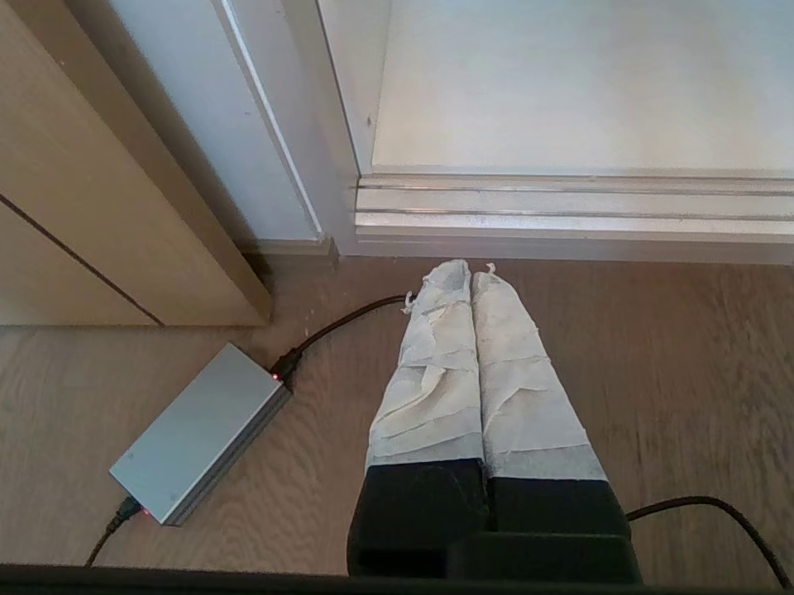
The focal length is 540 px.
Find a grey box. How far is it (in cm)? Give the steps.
Pixel: (169, 469)
Edges: (168, 406), (232, 462)
Size in pixels = sqrt((232 - 168)^2 + (462 - 406)^2) = 85 px
True size ≈ 11.1 cm
Depth = focal length * true size / size in pixels = 540 * 11.1 / 85 = 70.5 cm
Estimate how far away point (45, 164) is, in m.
0.44
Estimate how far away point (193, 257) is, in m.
0.57
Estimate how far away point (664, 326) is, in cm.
75.6
